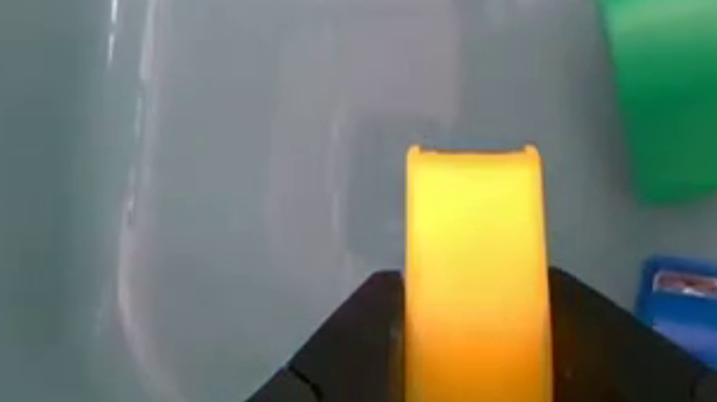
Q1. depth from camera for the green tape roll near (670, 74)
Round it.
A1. 0.11 metres

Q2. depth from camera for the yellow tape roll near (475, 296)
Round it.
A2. 0.09 metres

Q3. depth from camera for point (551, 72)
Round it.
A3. 0.14 metres

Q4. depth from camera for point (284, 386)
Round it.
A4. 0.07 metres

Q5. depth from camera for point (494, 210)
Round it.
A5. 0.10 metres

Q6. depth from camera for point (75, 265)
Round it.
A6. 0.17 metres

